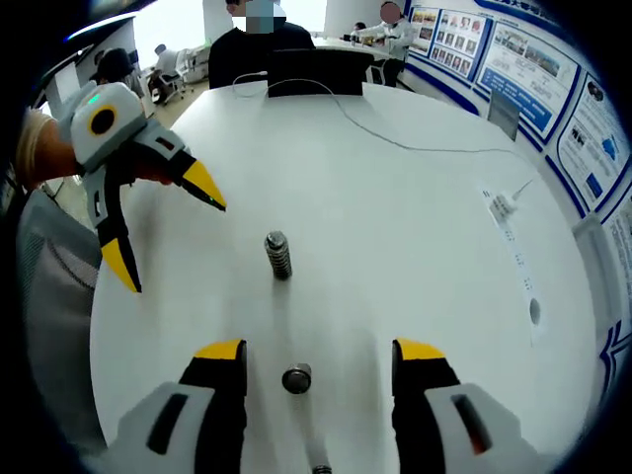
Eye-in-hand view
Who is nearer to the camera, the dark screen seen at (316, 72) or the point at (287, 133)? the point at (287, 133)
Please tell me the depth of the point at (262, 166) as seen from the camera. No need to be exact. Its depth is about 24 centimeters.
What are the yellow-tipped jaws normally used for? Gripping and picking up objects
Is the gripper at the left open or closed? It is open.
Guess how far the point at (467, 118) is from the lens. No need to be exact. 47 centimeters.
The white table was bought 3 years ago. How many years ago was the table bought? The table was bought 3 years ago.
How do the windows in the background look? Bright and overexposed
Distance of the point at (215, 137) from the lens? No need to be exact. That's 28 centimeters.
